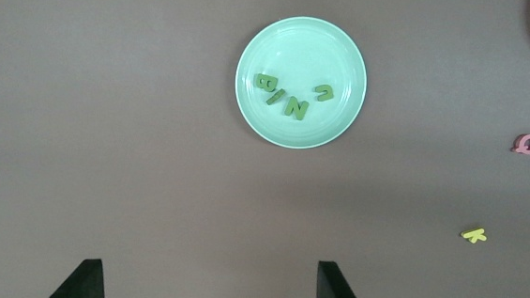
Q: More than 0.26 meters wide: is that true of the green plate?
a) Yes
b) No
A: b
